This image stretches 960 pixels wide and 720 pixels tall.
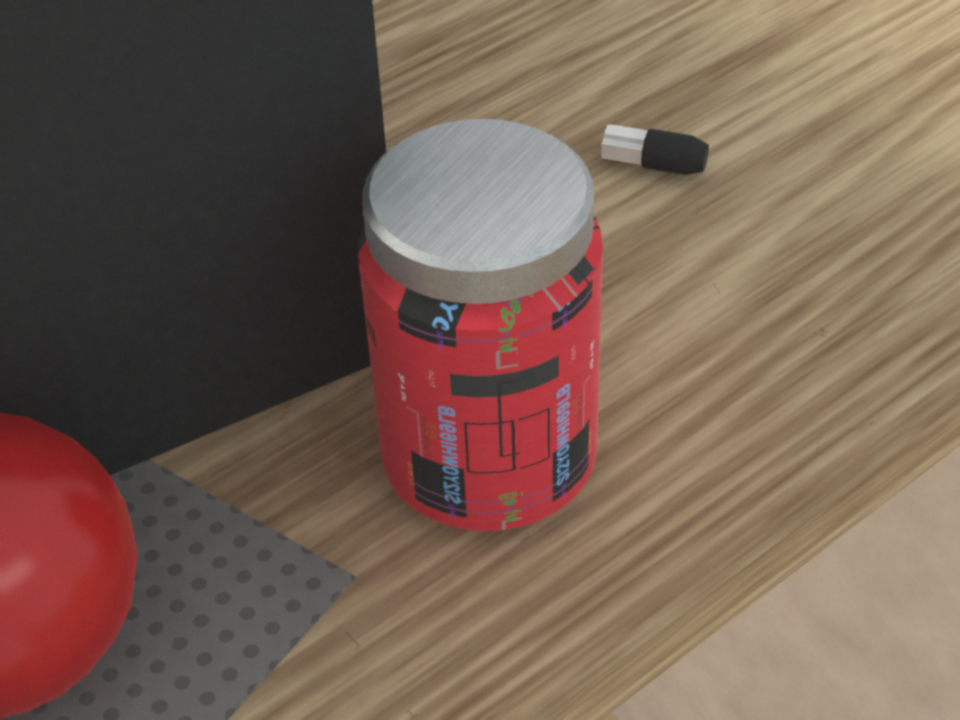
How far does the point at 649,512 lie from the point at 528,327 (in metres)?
0.094

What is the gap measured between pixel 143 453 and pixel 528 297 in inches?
5.86

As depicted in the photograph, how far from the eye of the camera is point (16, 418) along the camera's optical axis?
437mm

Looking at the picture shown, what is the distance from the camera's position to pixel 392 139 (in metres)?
0.618

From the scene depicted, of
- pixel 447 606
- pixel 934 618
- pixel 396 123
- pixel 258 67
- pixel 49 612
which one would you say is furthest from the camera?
pixel 934 618

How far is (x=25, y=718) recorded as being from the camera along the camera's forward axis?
448 millimetres

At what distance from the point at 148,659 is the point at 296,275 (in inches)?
4.66

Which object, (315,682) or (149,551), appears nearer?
(315,682)

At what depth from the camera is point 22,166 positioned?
0.420 m

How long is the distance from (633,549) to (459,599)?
5.3 cm

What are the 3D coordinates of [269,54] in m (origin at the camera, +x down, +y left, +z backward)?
(-0.080, 0.055, -0.437)

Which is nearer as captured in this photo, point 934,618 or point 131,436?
point 131,436

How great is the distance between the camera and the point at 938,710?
3.601 feet

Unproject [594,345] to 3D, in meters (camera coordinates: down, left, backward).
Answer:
(-0.004, -0.031, -0.457)

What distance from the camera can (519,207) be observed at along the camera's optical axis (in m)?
0.425

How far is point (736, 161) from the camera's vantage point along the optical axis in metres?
0.603

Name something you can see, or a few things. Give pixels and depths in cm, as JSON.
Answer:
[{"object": "plug", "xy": [655, 149], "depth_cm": 59.1}]

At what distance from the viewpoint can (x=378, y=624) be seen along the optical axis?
1.536 feet
